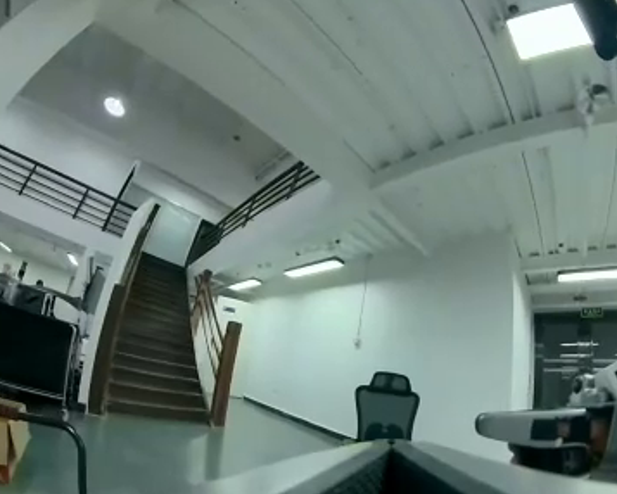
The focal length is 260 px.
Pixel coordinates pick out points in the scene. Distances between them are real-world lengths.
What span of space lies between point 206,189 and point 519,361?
26.748 ft

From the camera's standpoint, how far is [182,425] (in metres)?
2.482

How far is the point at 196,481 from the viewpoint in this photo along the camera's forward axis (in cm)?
132.7

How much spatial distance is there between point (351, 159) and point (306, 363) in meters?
3.028

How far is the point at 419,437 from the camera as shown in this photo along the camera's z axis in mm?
1993

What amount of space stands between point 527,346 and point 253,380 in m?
4.936

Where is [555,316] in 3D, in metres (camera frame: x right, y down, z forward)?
(4.332, 1.042, 3.169)

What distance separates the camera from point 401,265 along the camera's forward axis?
3.215 meters

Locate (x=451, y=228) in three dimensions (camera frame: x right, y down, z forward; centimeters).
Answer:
(156.9, -26.6, 267.0)

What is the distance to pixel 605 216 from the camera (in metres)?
1.544

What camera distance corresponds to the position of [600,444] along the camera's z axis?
0.086 m

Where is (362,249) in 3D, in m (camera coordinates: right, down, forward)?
(0.746, 0.023, 3.711)

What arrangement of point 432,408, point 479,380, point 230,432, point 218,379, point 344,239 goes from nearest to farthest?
point 479,380, point 432,408, point 230,432, point 218,379, point 344,239

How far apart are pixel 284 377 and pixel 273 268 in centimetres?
201.0

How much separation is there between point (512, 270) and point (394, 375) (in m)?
1.651

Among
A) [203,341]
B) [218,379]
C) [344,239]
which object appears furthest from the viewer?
[203,341]

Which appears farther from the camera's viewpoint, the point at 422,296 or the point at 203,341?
the point at 203,341

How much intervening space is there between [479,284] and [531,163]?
51.18 inches

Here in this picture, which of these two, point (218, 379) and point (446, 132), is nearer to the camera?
point (446, 132)

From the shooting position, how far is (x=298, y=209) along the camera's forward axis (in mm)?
3197

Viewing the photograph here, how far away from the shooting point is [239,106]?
1788 millimetres

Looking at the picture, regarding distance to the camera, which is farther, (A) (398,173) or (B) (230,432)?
(B) (230,432)

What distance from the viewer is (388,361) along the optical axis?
2.727 meters
